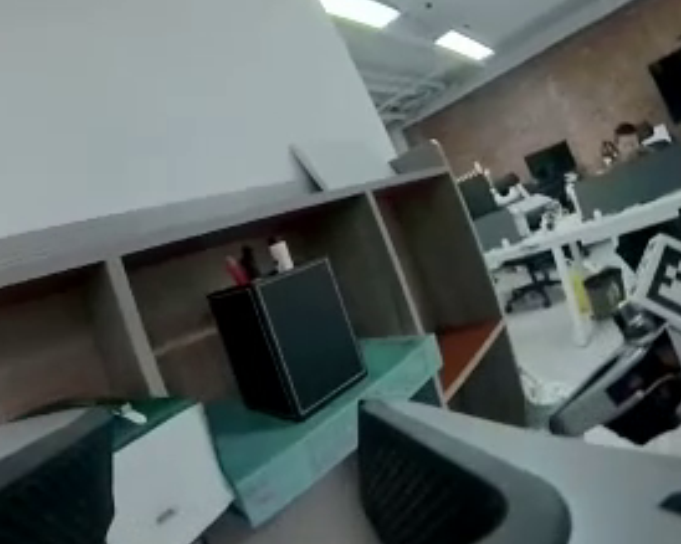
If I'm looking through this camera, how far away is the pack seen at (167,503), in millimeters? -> approximately 161 millimeters
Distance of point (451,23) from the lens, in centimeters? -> approximately 344.0 centimeters
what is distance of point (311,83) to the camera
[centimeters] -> approximately 63.4 centimeters
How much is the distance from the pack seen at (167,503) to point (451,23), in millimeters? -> approximately 4402 millimeters
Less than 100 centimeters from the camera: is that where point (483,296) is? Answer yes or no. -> yes
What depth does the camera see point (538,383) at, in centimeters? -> approximately 62.2 centimeters
